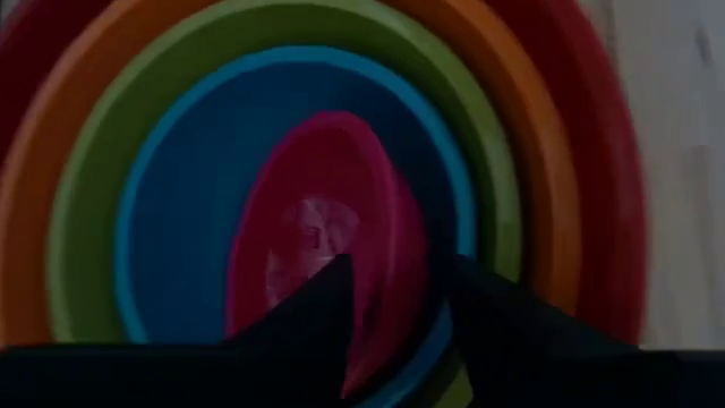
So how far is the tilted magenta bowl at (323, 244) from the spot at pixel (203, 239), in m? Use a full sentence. The real-world distance between the tilted magenta bowl at (323, 244) and the spot at pixel (203, 239) is approximately 0.054 m.
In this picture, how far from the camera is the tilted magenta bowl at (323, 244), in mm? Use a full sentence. From the viewpoint of this photo, the tilted magenta bowl at (323, 244) is 137 mm away.
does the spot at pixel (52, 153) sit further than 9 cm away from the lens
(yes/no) Yes.
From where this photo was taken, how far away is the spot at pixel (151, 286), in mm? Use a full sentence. The distance from the camera to the spot at pixel (151, 286) is 135 mm.
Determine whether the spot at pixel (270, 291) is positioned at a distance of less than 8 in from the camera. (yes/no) Yes.
